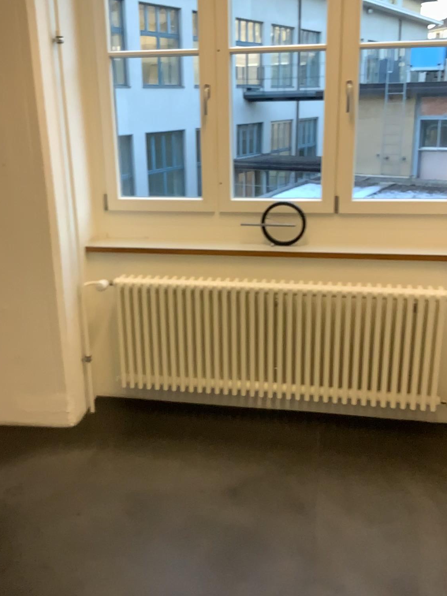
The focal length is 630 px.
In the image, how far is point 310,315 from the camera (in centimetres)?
309

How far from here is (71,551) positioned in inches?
93.5

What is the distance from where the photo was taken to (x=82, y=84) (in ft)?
10.4

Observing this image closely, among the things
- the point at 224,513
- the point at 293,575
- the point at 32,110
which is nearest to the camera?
the point at 293,575

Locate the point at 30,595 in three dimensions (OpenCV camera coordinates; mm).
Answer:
(-656, 1009, 2169)

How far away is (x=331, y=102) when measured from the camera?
3017 millimetres

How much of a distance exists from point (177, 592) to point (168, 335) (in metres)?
1.34

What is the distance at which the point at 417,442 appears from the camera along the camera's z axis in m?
3.08

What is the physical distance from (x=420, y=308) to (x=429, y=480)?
30.4 inches

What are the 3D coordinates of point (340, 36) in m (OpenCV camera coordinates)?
(0.55, -1.22, 2.95)

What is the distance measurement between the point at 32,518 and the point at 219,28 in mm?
2331

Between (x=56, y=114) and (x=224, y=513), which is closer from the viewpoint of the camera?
(x=224, y=513)

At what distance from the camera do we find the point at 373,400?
125 inches

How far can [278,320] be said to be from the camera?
10.3 feet

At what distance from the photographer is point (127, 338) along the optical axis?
329 cm

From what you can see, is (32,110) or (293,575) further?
(32,110)

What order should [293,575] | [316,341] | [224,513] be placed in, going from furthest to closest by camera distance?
[316,341] → [224,513] → [293,575]

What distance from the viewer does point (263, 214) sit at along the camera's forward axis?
3258mm

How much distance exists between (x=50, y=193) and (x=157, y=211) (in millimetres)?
652

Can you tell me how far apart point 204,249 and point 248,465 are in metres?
1.08

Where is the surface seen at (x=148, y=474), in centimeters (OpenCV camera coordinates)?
(-34, 79, 285)

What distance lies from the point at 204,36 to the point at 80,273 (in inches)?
53.6
